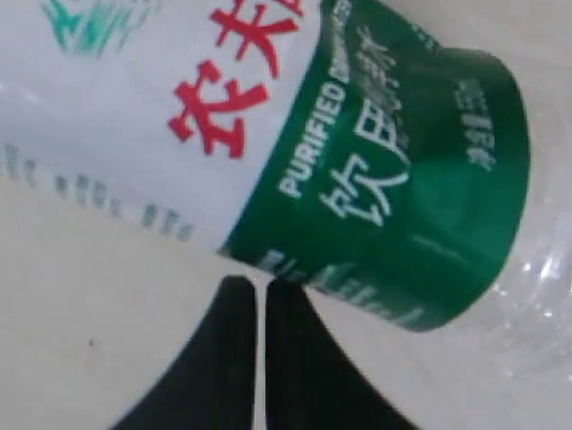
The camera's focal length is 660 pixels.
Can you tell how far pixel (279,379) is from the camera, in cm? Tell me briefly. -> Maybe 9.5 centimeters.
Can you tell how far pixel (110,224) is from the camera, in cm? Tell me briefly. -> Around 16.6 centimeters.
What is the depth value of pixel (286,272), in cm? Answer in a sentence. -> Its depth is about 10.5 centimeters.
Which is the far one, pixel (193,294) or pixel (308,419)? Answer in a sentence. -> Pixel (193,294) is the more distant one.
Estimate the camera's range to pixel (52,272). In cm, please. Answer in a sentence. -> That's 16.7 centimeters.
